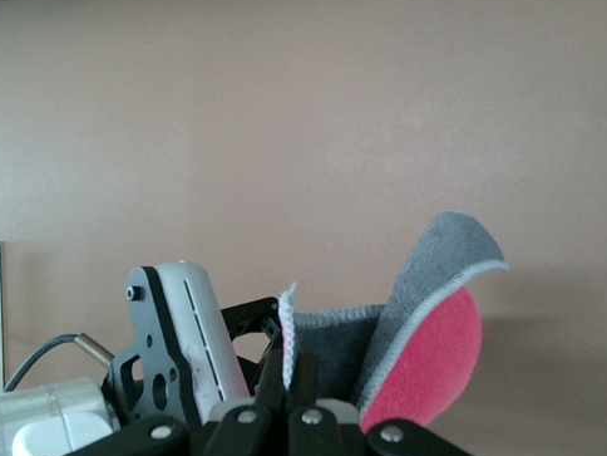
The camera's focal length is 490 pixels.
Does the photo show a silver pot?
Nope.

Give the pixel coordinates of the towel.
[430, 334]

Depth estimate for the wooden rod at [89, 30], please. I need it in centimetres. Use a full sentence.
I can't find the wooden rod in this picture.

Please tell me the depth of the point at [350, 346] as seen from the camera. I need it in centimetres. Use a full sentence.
Seen from the camera, the point at [350, 346] lies at a depth of 19.1 cm.

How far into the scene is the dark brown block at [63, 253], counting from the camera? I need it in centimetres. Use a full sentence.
I can't find the dark brown block in this picture.

